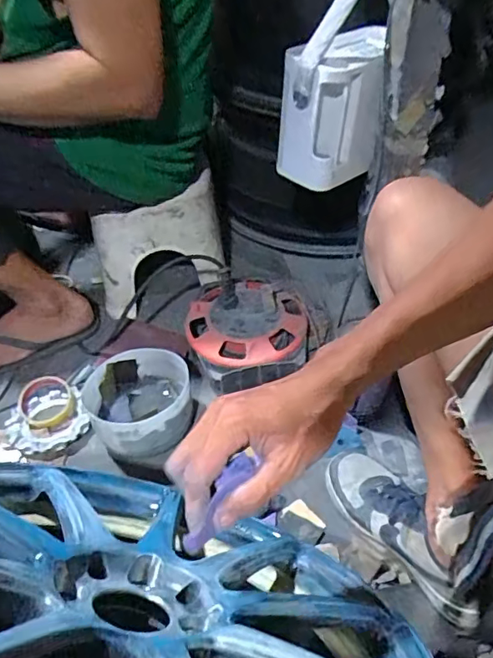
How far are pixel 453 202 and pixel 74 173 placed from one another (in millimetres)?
500

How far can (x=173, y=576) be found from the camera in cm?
42.9

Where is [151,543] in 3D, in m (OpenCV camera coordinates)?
(-0.084, 0.191, 0.451)

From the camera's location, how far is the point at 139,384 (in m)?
0.859

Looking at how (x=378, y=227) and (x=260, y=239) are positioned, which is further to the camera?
(x=260, y=239)

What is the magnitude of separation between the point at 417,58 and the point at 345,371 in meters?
0.464

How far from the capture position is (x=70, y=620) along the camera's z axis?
29.3 cm

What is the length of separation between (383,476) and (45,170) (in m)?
0.618

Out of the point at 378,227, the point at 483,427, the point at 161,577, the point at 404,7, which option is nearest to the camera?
the point at 161,577

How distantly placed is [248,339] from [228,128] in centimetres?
39.6

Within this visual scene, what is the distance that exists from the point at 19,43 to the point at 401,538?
0.792 metres

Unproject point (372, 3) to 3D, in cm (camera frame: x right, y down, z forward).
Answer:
(15.0, -38.1, 66.5)

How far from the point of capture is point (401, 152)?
0.730m

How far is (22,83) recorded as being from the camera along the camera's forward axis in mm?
634

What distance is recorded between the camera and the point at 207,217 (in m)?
0.925

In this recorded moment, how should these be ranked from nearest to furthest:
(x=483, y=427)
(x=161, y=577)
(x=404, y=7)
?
(x=161, y=577)
(x=483, y=427)
(x=404, y=7)

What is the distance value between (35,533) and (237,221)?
0.833 meters

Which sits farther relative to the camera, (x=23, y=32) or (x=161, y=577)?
(x=23, y=32)

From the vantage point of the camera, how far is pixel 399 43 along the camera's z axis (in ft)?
2.121

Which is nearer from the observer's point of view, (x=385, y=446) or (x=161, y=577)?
(x=161, y=577)

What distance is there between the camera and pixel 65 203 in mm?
820

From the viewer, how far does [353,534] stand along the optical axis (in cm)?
67.9

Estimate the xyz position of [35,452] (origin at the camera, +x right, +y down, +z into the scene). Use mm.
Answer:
(-316, 188, 785)
